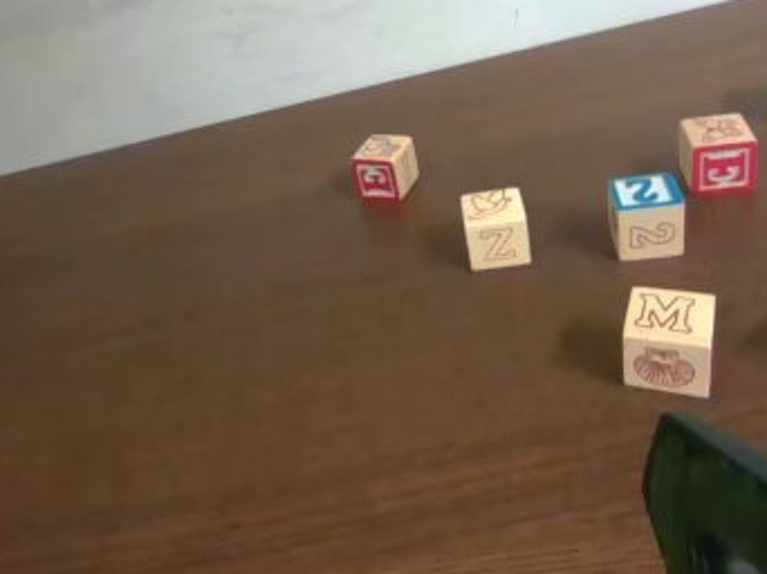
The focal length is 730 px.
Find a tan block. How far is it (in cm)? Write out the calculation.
Location: (667, 332)
Endpoints: (664, 390), (672, 290)
Size in pixels = √((672 - 664)² + (390 - 290)²) = 100 px
Real size ≈ 4.0 cm
Depth = focal length · real size / size in pixels = 730 · 4.0 / 100 = 29.2 cm
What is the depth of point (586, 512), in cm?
25.6
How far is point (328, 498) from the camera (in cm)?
28.8
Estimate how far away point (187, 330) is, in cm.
40.1
